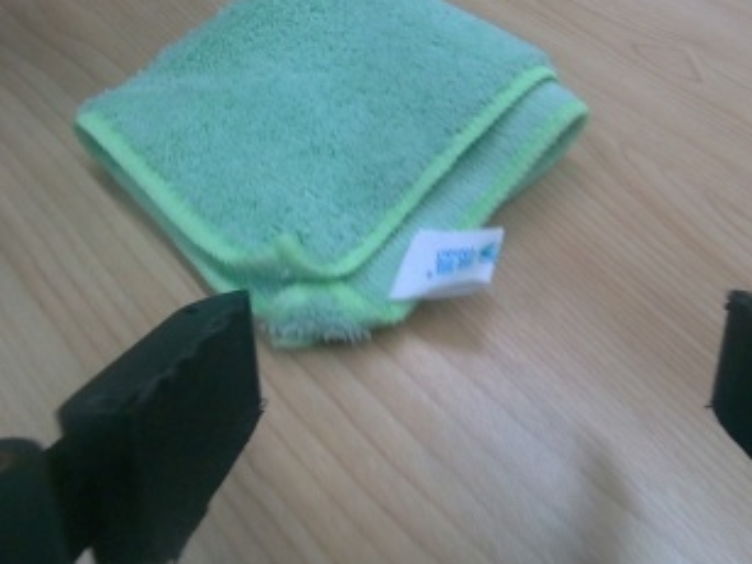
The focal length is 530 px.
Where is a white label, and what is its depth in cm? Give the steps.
Position in the image: (452, 257)
Opposite edges: (400, 265), (495, 262)
Apparent span = sqrt((495 - 400)**2 + (265 - 262)**2) = 95 px
Real span ~ 2.6 cm
Distance from the camera = focal length * real span / apparent span = 530 * 2.6 / 95 = 14.5 cm
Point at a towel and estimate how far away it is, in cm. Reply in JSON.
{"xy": [347, 118], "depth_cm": 17.2}
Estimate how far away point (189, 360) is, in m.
0.07
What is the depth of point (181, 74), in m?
0.19
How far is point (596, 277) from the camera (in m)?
0.16
